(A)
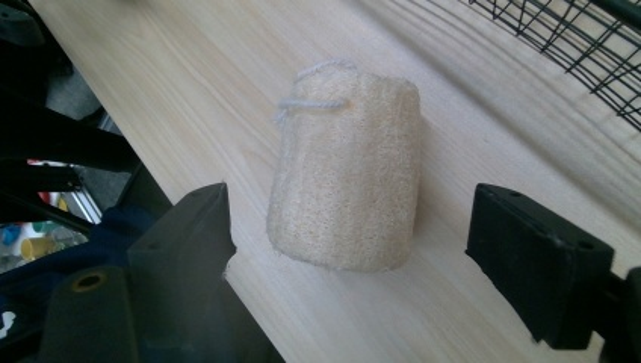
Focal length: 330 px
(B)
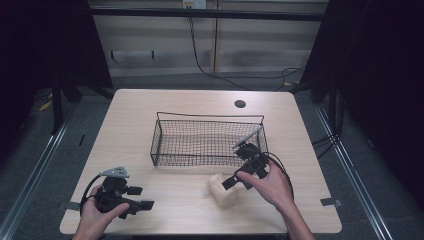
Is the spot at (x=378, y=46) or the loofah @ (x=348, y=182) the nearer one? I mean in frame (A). The loofah @ (x=348, y=182).
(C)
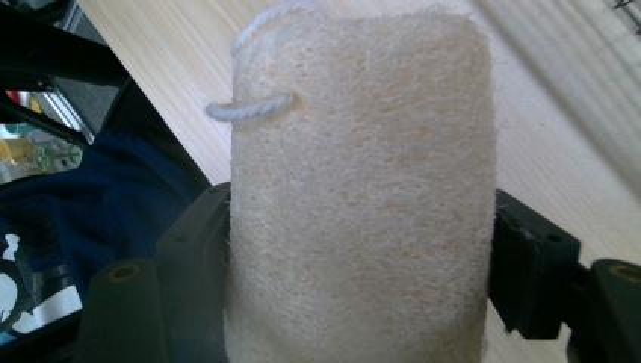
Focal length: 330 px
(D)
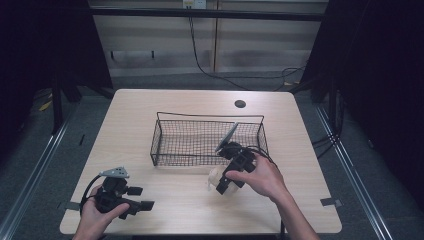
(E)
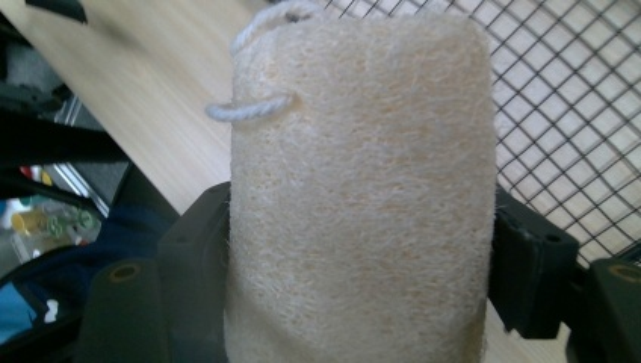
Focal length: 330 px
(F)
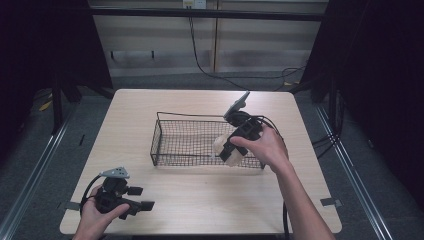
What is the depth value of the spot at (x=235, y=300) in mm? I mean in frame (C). 74 mm.
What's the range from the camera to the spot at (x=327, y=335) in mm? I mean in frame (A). 192 mm.
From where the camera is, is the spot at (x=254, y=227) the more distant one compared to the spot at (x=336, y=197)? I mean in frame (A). Yes.
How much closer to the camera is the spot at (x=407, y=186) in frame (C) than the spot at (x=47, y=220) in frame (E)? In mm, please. 1347 mm.
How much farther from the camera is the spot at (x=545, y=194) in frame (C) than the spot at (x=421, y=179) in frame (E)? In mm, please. 90 mm.
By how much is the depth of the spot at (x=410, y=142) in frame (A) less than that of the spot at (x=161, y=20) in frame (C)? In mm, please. 84 mm.
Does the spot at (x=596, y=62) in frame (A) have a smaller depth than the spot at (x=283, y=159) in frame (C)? No.
